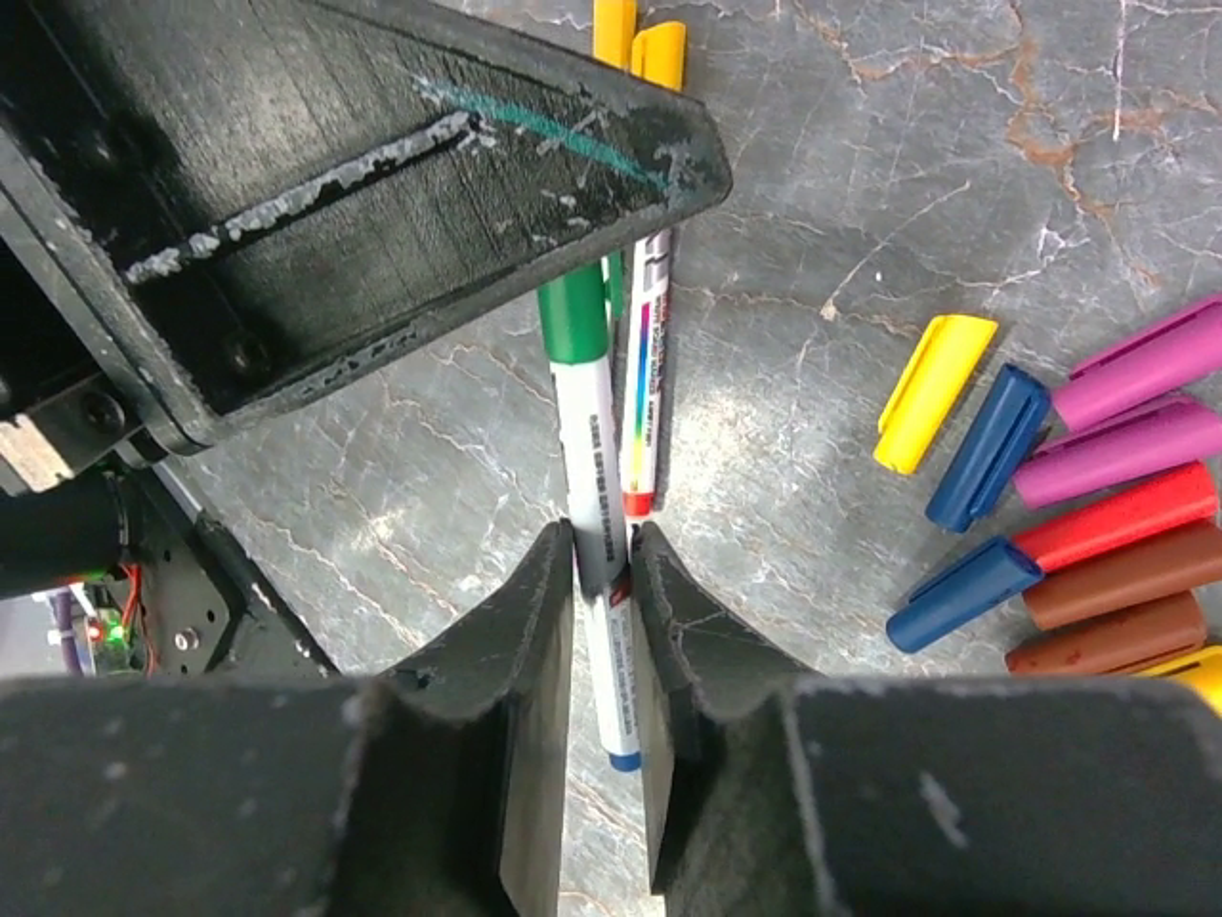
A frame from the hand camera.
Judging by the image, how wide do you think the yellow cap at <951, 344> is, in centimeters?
1.4 centimeters
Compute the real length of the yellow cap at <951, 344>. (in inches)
1.6 inches
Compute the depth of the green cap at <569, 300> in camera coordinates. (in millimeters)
115 millimeters
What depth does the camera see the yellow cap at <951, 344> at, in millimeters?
177 millimeters
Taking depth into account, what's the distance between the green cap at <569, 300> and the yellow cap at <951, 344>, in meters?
0.107 meters
